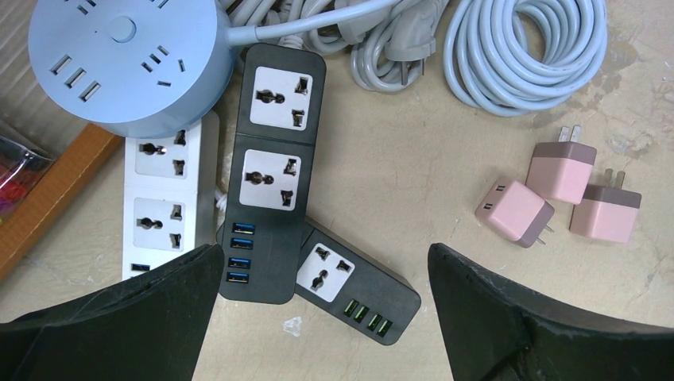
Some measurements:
To push the black power strip at pixel (271, 170) toward the round blue hub at pixel (123, 59), should I put my hand on the right or left side of the black power strip at pixel (271, 170), as seen from the camera?
[A] left
[B] right
-> B
From the camera's view, which side of the black power strip at pixel (271, 170) should I push, right or left, to slide it away from the white strip at pixel (162, 199)?
[A] left
[B] right
-> A
Trimming one side off the image so that the white strip at pixel (162, 199) is cut out, which side goes, the right or left?
[A] left
[B] right
-> A
Treated as a south-up map, would the round blue hub at pixel (123, 59) lie to the north of the black power strip at pixel (271, 170)?
[A] yes
[B] no
-> B
